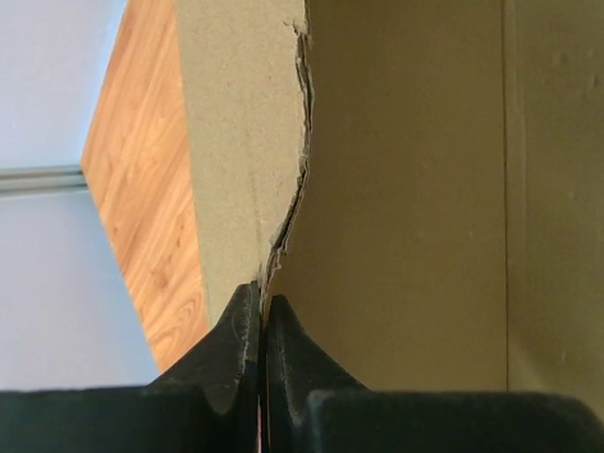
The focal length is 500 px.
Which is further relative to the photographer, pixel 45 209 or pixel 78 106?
pixel 45 209

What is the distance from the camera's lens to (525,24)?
0.252 metres

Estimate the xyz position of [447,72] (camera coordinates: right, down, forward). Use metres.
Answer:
(0.063, -0.068, 0.225)

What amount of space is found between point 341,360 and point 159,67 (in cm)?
44.3

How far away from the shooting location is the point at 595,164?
23.6 centimetres

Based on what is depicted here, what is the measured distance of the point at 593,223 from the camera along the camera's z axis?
240 mm

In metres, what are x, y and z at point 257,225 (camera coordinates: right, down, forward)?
(-0.012, 0.000, 0.135)

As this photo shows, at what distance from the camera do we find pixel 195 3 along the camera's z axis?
138 millimetres

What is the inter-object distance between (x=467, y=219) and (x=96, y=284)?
61.6 cm

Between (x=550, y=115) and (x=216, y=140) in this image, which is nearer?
(x=216, y=140)

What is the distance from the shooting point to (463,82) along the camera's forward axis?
0.768 ft

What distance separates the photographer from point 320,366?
3.47 inches

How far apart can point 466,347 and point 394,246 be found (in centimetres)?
7.5

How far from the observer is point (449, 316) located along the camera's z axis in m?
0.235

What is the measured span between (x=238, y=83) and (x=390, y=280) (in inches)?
4.32

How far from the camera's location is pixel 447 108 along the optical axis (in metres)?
0.226

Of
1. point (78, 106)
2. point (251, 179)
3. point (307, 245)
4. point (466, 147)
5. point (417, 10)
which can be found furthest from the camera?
point (78, 106)

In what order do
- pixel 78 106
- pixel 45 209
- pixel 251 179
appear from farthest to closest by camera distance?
1. pixel 45 209
2. pixel 78 106
3. pixel 251 179

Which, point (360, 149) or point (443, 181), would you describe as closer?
point (360, 149)

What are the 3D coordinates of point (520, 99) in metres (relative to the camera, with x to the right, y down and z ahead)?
(0.109, -0.064, 0.257)

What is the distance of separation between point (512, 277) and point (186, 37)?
21.0 centimetres

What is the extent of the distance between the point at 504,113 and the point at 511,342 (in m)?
0.122

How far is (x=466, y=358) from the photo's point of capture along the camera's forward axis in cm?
24.5
